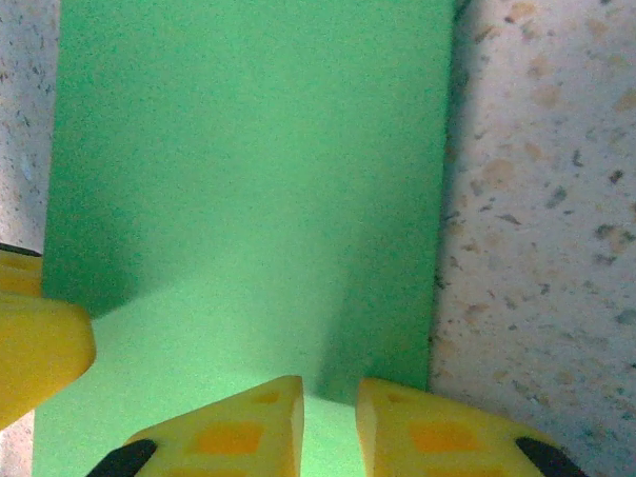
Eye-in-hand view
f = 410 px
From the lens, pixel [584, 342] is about 6.3 cm away.
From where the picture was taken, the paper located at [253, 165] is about 8.6 cm away.
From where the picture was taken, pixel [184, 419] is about 7.0 cm away.
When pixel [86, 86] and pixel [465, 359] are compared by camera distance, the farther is pixel [86, 86].
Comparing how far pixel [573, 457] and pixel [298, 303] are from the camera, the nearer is pixel [573, 457].
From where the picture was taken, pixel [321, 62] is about 7.3 cm away.
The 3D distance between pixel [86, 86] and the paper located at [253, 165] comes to 5.1 cm.
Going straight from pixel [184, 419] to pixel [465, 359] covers 5.1 cm.
